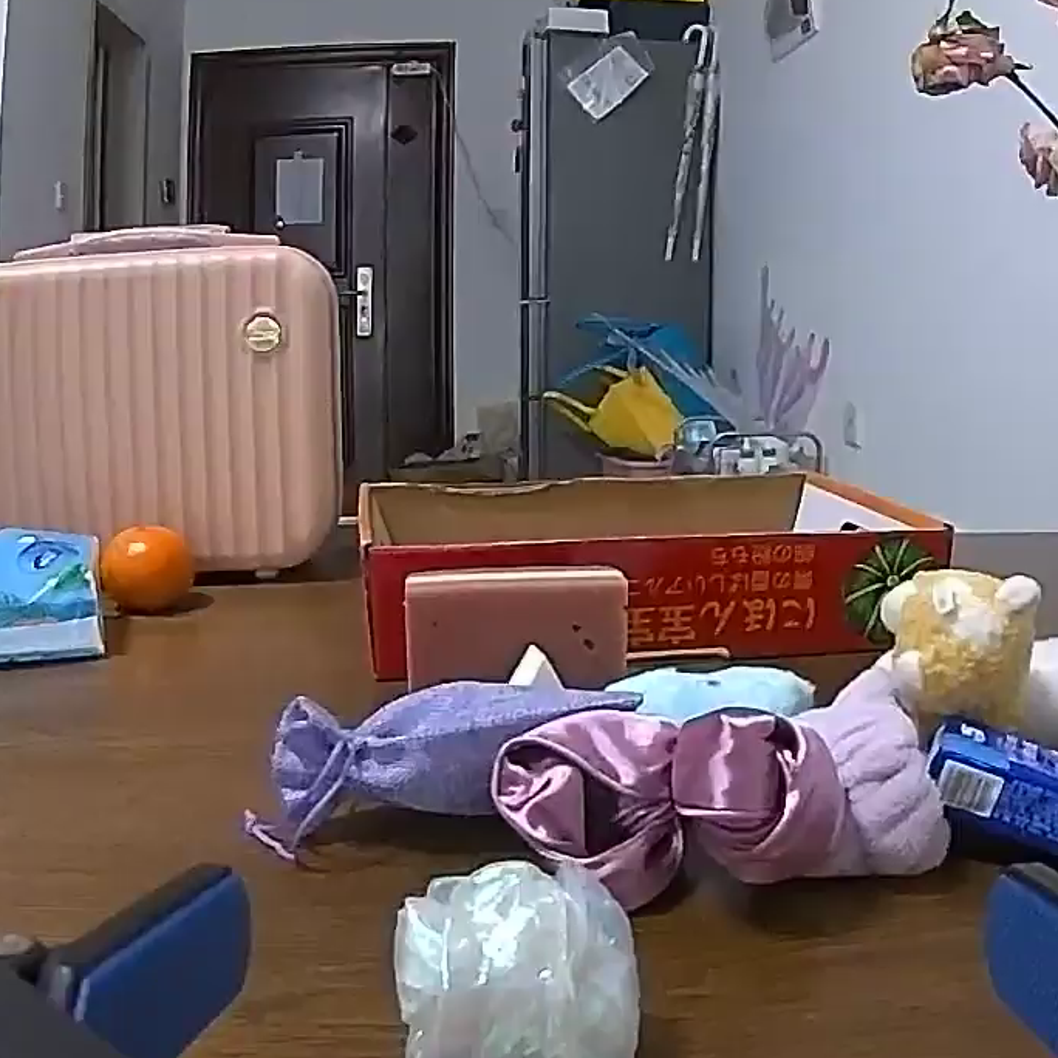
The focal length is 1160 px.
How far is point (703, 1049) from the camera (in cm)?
28.7
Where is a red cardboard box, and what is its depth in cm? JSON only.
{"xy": [786, 565], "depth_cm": 61.1}
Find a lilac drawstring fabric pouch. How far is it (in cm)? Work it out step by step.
Pixel: (426, 754)
Edge pixels: (274, 783), (635, 701)
Apparent size = √((635 - 274)² + (783 - 701)²) = 370 px
Physical size ≈ 13.1 cm
Distance from the camera = focal length · physical size / apparent size = 1160 · 13.1 / 370 = 41.1 cm
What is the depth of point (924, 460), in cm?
190.4
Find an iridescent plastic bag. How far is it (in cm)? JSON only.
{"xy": [512, 956], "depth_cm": 25.1}
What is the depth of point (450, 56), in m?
4.606
